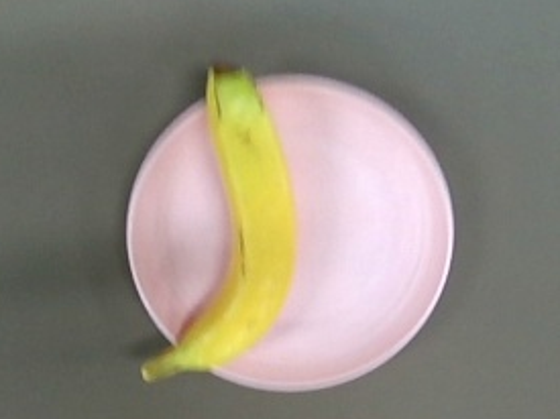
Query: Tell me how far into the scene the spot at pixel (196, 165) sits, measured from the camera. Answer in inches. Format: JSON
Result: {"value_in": 18.8}
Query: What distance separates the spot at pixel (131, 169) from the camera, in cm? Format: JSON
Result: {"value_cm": 49.2}
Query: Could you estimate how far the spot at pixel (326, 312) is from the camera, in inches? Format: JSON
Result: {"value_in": 20.1}
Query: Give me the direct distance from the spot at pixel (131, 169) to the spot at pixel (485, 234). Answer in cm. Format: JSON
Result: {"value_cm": 22.5}
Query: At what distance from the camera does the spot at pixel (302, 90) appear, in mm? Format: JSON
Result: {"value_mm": 460}
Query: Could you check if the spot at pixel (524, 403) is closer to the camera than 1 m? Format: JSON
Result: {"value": true}
